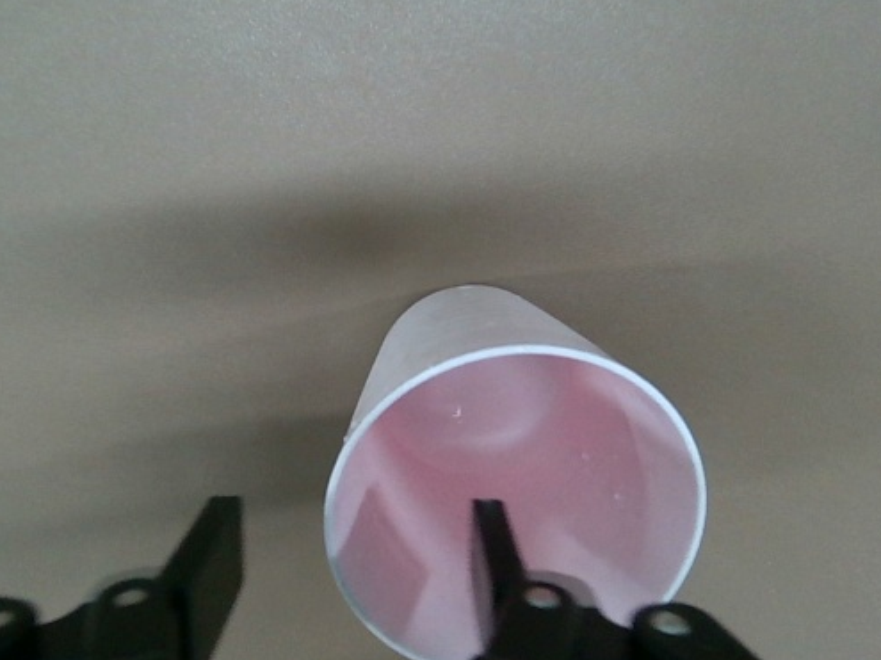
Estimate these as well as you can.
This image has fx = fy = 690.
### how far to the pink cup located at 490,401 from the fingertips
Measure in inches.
2.7 in.

